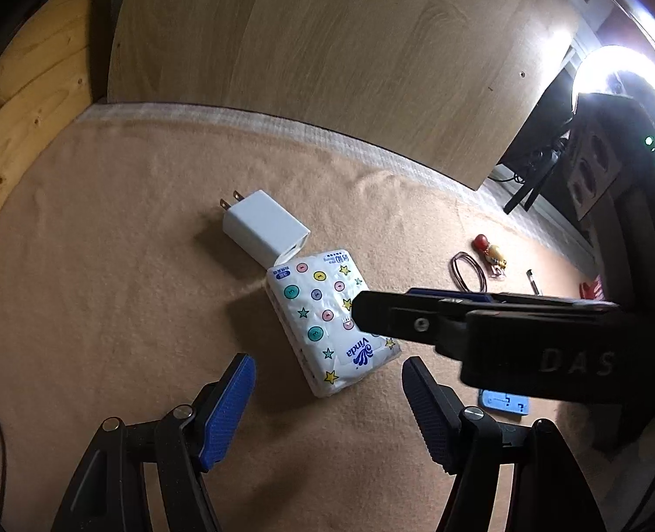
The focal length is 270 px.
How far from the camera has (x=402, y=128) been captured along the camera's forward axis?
0.323 metres

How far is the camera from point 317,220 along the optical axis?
224 mm

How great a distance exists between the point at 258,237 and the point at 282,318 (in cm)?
5.4

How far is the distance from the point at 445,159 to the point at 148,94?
0.428 meters

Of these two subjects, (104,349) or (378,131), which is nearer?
(104,349)

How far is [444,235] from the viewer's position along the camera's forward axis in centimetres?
28.3

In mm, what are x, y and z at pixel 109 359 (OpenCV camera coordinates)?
(-131, 53, 115)

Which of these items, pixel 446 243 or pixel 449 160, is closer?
pixel 446 243

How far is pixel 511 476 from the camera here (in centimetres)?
15.4

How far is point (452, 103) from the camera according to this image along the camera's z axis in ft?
0.949

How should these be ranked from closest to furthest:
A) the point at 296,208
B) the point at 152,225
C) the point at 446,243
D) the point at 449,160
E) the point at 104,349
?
the point at 104,349 → the point at 152,225 → the point at 296,208 → the point at 446,243 → the point at 449,160

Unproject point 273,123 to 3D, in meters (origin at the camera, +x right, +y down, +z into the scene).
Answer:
(-0.065, -0.173, 0.291)

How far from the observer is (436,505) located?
128 millimetres

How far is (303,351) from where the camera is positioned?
139 millimetres

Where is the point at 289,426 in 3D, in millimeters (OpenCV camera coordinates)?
(-23, 93, 136)

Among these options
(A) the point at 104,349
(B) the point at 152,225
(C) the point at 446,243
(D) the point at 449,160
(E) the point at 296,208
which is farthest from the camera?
(D) the point at 449,160

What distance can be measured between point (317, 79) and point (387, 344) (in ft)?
0.980

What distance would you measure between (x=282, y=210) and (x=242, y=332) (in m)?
0.088

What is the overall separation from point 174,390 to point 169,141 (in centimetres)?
22.9

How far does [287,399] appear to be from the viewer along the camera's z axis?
144 millimetres

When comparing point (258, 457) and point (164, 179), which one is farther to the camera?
point (164, 179)

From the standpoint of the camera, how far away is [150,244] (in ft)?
0.530

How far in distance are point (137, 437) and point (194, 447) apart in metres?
0.023
